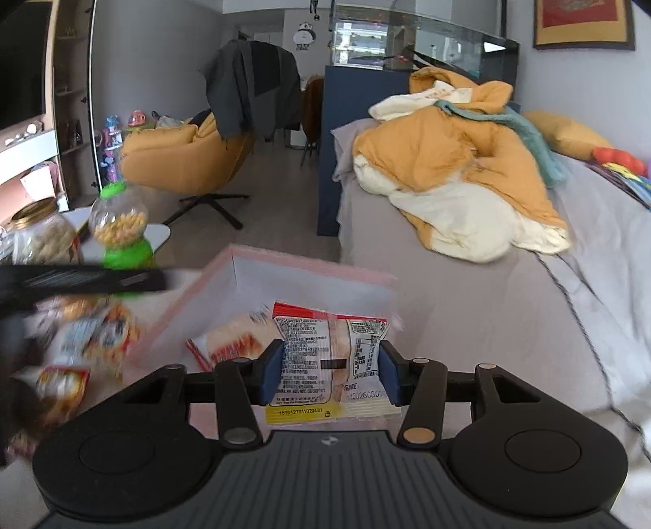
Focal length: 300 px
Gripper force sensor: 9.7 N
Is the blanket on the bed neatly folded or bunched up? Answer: The blanket is bunched up in a loose heap.
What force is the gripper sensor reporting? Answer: The gripper force sensor reports 9.7 N.
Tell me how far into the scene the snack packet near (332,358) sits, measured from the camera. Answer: Maybe 125 mm.
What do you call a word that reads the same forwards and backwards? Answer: A palindrome
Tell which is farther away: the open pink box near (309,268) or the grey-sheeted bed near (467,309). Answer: Looks like the grey-sheeted bed.
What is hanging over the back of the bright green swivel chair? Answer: The swivel chair is actually orange-yellow, and a dark grey garment is draped over it.
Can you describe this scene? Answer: A black two-fingered gripper holds a small snack packet near an open pink box, with a bed, a swivel chair and shelves in the room behind.
